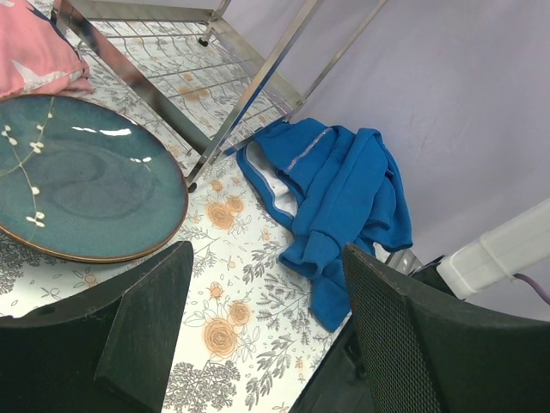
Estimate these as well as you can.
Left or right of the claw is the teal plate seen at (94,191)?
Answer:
left
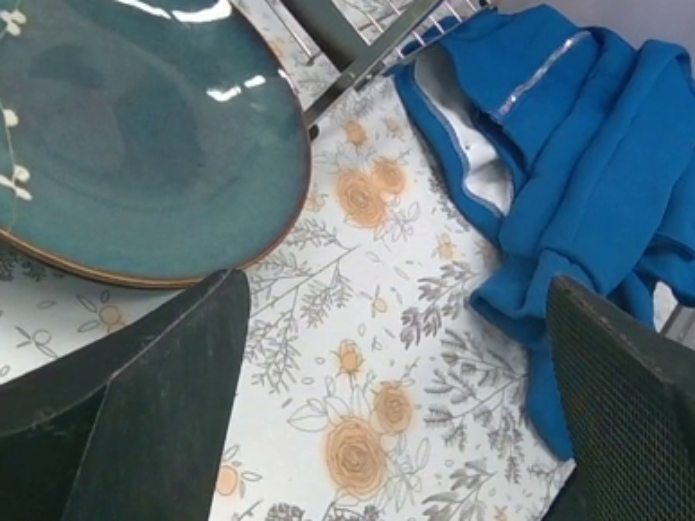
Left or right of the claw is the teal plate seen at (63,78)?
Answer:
left
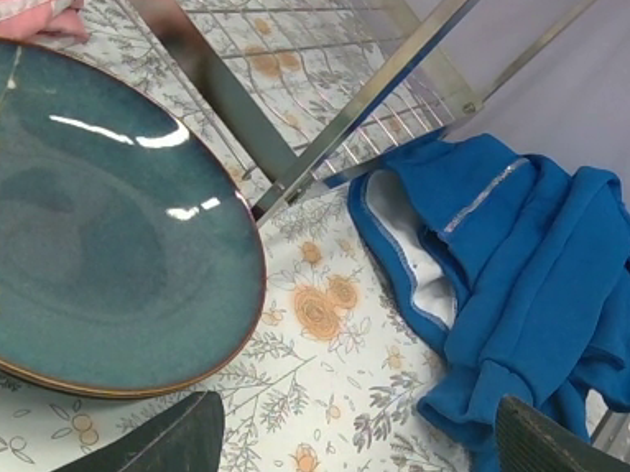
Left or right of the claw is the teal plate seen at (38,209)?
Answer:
left
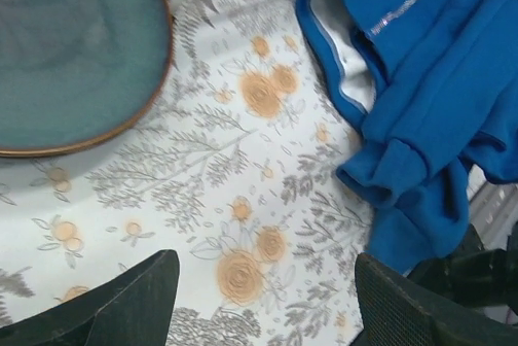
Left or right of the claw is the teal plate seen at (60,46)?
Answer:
left
